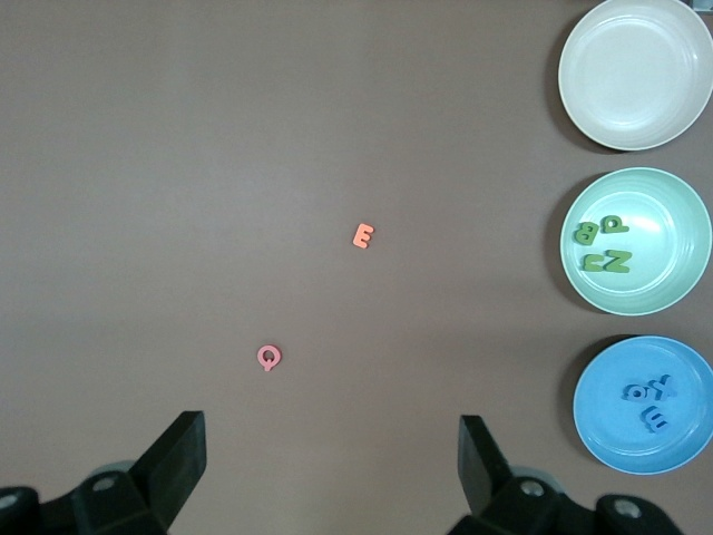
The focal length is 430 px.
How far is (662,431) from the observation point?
0.612 meters

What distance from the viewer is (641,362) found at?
23.68 inches

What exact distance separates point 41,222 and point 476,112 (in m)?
0.647

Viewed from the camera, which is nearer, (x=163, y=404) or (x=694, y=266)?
(x=694, y=266)

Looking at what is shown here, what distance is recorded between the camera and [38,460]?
663 millimetres

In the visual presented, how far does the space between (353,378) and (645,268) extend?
1.434 feet

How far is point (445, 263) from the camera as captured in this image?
24.04 inches

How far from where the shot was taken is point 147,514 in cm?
8.7

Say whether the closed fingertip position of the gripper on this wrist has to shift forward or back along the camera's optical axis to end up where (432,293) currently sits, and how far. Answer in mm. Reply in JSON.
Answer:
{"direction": "forward", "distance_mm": 451}

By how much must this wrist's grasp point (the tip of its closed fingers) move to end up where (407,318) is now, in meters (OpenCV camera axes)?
(0.078, 0.003, 0.455)

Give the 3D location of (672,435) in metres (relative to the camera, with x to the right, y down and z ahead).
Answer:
(0.446, 0.232, 0.611)

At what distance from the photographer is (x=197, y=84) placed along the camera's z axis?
60.4 centimetres

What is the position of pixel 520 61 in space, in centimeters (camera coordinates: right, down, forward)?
(21.9, -28.6, 58.2)

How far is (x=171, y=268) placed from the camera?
628 mm

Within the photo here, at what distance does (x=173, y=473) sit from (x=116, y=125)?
0.631 m

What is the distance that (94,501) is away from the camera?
0.321ft

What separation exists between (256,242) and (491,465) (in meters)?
0.544

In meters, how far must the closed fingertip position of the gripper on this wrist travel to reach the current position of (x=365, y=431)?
0.504

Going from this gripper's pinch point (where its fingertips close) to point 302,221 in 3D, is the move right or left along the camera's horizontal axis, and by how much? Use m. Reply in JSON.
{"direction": "left", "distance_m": 0.071}

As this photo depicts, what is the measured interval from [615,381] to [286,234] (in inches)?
20.14

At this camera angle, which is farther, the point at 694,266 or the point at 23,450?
the point at 23,450

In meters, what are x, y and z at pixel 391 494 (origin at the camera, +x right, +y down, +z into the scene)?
(0.047, 0.332, 0.643)

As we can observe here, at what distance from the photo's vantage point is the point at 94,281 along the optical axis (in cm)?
63.5

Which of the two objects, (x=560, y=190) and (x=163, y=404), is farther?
(x=163, y=404)

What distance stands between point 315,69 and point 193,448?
56.7 cm
